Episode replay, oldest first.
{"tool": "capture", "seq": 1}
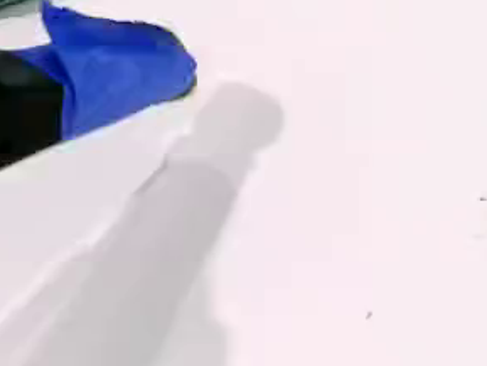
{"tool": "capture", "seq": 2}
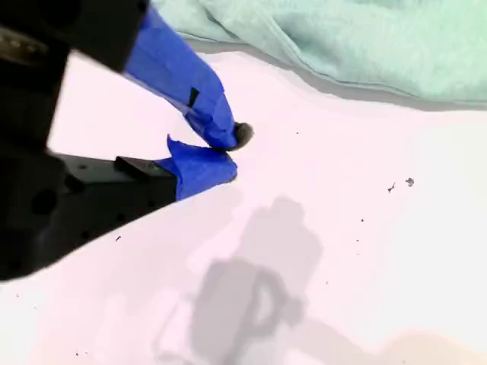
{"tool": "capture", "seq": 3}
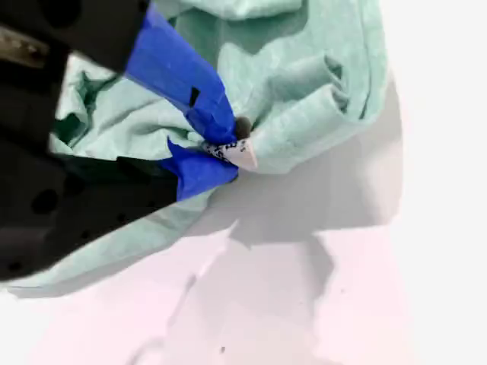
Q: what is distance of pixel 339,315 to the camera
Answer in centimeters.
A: 12.7
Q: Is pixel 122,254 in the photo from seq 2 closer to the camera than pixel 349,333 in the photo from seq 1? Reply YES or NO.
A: NO
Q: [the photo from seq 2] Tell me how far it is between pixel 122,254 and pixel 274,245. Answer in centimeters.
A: 10.7
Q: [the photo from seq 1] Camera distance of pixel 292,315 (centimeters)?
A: 13.4
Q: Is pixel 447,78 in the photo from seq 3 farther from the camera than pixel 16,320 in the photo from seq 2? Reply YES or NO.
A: NO
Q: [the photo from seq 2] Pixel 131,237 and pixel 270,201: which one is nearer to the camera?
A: pixel 270,201
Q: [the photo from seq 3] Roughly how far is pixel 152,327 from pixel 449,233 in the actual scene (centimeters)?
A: 13.8
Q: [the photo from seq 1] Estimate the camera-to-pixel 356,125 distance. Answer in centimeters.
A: 15.0
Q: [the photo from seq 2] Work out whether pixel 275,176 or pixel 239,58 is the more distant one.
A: pixel 239,58
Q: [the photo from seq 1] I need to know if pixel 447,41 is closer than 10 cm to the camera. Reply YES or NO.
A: NO
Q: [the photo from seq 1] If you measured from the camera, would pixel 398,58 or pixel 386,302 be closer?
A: pixel 386,302
